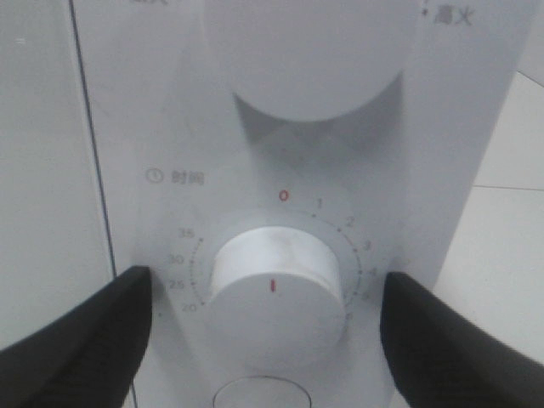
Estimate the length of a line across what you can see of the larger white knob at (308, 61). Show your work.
True size ≈ 3.3 cm
Endpoints: (218, 61), (404, 61)
Size in the image = 404 − 218 = 186 px
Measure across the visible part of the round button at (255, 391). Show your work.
True size ≈ 3.1 cm
Endpoints: (218, 391), (306, 391)
Size in the image = 306 − 218 = 88 px
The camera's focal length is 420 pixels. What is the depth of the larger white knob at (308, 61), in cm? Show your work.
Distance = focal length × true size / size in the image = 420 × 3.3 / 186 = 7.5 cm
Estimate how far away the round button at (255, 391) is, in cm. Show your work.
Distance = focal length × true size / size in the image = 420 × 3.1 / 88 = 14.8 cm
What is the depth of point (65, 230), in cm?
11.6
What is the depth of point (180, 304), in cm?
12.8
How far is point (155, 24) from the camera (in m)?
0.087
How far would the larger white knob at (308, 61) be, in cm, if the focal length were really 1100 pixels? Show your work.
Distance = focal length × true size / size in the image = 1100 × 3.3 / 186 = 19.5 cm
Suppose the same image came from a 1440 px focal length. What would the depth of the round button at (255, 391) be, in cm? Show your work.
Distance = focal length × true size / size in the image = 1440 × 3.1 / 88 = 50.7 cm
